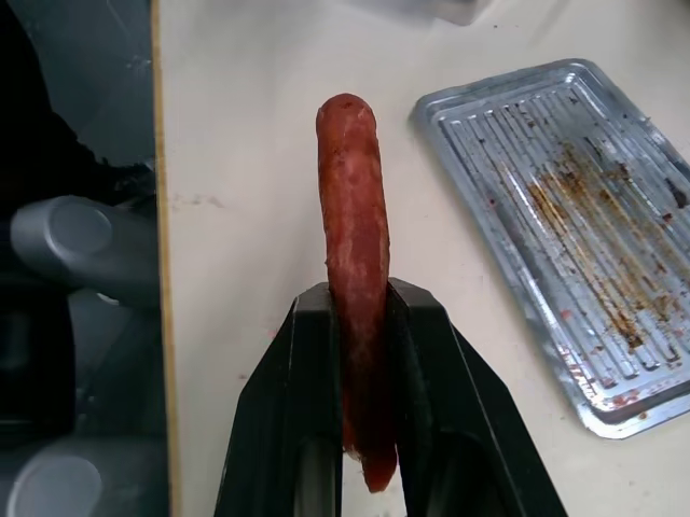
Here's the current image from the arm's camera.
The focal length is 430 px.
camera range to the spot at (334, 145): 9.3 centimetres
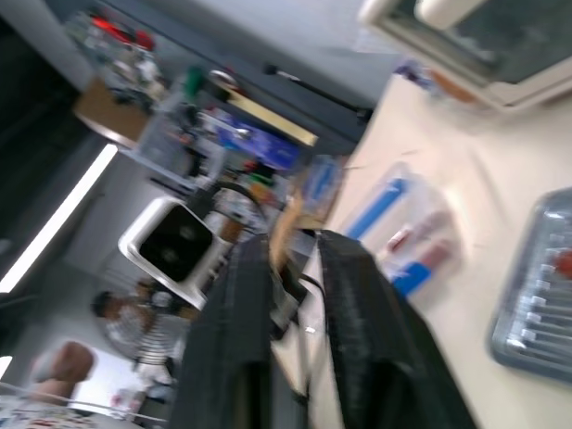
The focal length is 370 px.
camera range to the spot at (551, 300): 24.9 centimetres
